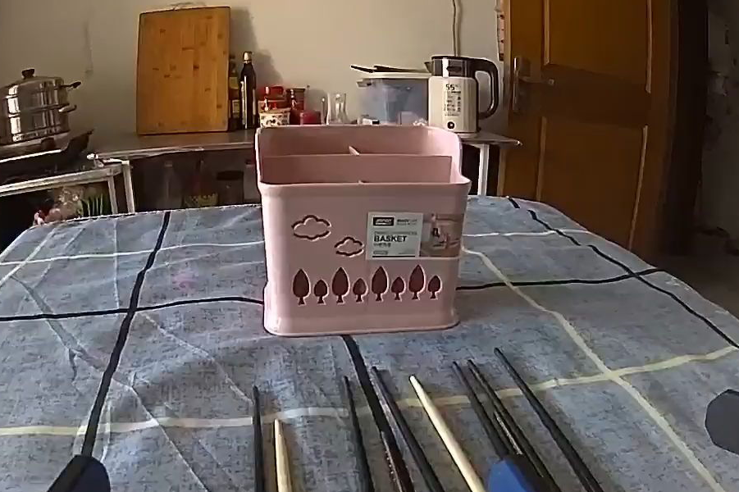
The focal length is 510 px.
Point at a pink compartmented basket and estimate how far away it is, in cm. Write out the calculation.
Pixel: (360, 232)
Edges: (263, 232), (462, 223)
Span in the image = sqrt((462 - 263)^2 + (232 - 223)^2) = 199 px
True span: about 13.9 cm
Depth = focal length * true span / span in the image = 510 * 13.9 / 199 = 35.6 cm
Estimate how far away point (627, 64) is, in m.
1.33
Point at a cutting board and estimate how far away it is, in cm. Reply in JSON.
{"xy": [184, 70], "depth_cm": 148.6}
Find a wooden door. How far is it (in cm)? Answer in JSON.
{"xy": [583, 27], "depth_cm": 126.7}
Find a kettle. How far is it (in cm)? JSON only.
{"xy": [459, 93], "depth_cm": 124.9}
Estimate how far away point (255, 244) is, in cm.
53.7
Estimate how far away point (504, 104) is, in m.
1.40
